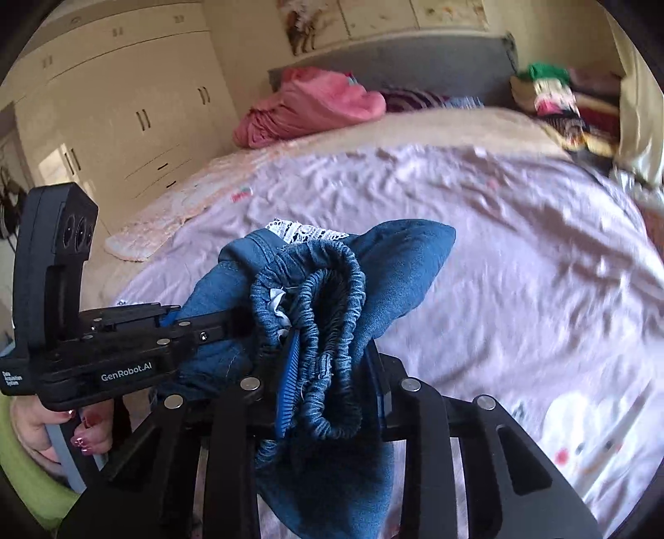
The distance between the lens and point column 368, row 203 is 0.382 metres.
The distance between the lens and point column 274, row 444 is 0.084 metres.
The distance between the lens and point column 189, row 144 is 2.003 metres.
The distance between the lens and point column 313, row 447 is 0.089 metres.
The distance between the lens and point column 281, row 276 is 0.129 metres.
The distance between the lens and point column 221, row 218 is 0.501 metres.
